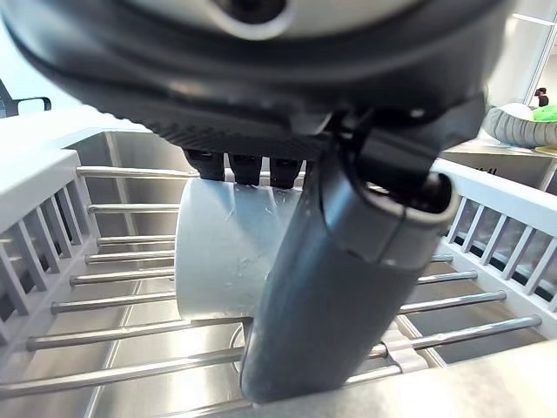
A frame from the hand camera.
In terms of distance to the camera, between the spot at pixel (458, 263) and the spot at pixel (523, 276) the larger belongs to the spot at pixel (458, 263).
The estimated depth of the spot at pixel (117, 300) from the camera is 0.164 m.
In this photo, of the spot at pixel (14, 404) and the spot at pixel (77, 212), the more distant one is the spot at pixel (77, 212).
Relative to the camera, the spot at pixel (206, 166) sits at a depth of 0.122 m.
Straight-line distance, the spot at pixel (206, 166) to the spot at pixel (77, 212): 0.155 m.
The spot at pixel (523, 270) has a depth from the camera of 0.195 m.
